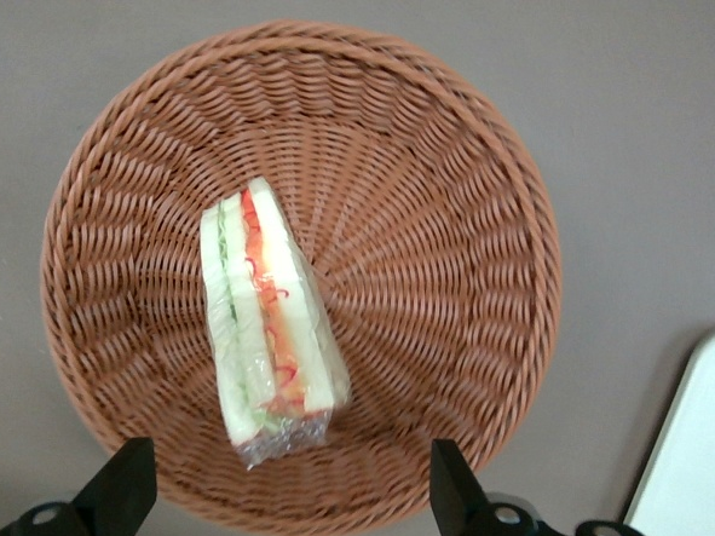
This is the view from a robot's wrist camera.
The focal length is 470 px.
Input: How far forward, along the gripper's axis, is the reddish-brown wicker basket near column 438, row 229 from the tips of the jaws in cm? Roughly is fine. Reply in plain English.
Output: Close to 15 cm.
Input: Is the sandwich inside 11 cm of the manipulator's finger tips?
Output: Yes.
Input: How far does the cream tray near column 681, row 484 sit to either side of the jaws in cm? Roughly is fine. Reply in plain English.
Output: Estimate: 27 cm right.
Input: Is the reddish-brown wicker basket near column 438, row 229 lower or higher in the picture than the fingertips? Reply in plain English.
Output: In the picture, the reddish-brown wicker basket near column 438, row 229 appears higher than the fingertips.
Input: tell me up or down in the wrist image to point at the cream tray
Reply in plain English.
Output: Looks like down.
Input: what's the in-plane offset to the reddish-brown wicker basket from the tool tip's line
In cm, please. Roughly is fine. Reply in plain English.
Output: Adjust 8 cm right and 7 cm up.
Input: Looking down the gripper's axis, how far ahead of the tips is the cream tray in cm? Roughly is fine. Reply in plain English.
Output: Roughly 16 cm ahead of the tips.
